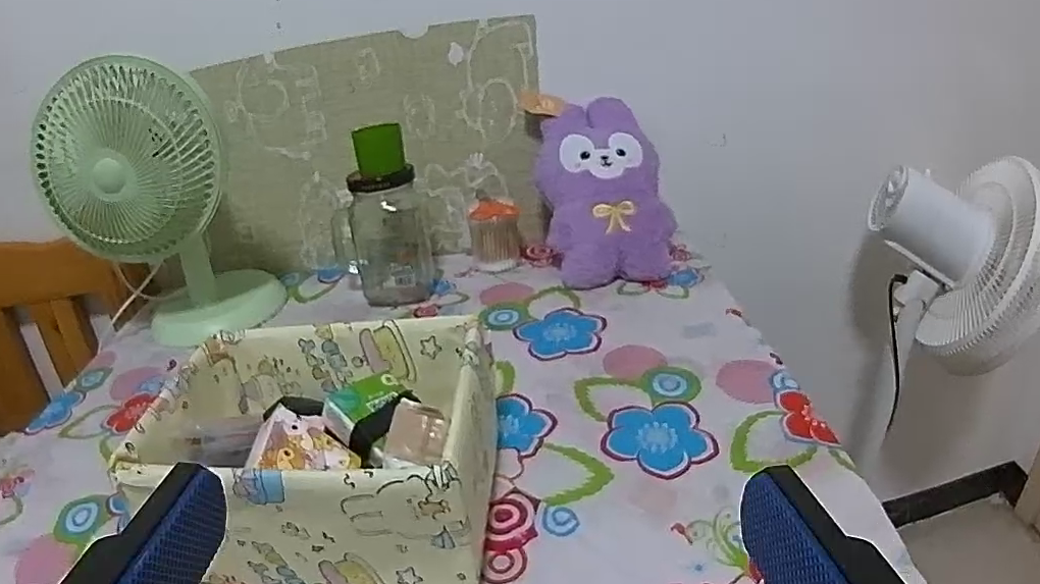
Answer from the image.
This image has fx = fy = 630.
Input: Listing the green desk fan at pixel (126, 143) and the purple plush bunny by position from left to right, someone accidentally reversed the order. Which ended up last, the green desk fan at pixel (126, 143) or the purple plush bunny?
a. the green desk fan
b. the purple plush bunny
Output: a.
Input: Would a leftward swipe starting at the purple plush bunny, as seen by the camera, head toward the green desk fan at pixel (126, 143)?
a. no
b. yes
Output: b.
